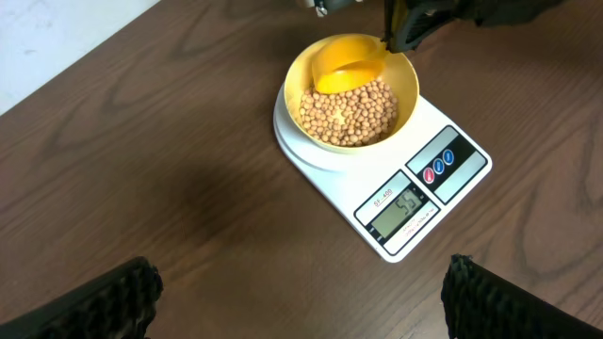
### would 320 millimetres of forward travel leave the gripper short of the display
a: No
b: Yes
a: No

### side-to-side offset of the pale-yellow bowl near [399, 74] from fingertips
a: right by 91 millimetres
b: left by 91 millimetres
a: right by 91 millimetres

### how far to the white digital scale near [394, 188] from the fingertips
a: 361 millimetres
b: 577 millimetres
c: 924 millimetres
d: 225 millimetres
d: 225 millimetres

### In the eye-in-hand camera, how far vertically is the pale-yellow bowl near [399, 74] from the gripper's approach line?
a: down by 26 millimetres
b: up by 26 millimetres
b: up by 26 millimetres

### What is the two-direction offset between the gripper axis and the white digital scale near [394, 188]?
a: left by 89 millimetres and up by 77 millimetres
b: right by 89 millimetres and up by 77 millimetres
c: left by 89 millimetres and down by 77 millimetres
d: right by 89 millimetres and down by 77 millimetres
d: right by 89 millimetres and down by 77 millimetres

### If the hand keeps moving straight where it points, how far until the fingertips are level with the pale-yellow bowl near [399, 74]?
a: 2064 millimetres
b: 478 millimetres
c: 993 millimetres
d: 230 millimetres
d: 230 millimetres

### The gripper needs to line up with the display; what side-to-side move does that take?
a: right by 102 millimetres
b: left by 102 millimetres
a: right by 102 millimetres

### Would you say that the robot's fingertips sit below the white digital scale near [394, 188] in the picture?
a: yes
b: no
a: yes

